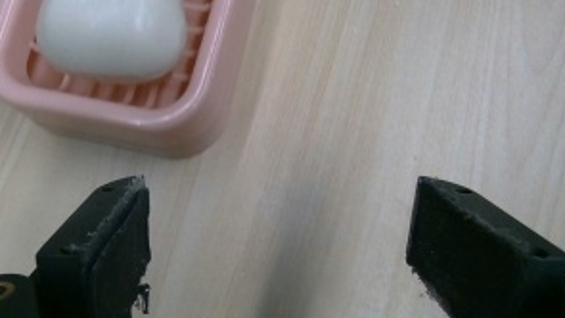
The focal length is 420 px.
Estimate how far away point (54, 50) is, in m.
0.135
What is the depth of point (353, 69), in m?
0.170
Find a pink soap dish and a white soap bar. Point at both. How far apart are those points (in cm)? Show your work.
Pink soap dish: at (159, 115), depth ≈ 13.7 cm
White soap bar: at (112, 23), depth ≈ 12.9 cm
Offset across the image ≈ 3.1 cm
Depth offset = 13.7 − 12.9 = 0.8 cm
Total distance = √(offset across the image² + depth offset²) = √(3.1² + 0.8²) = 3.2 cm
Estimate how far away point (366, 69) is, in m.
0.170
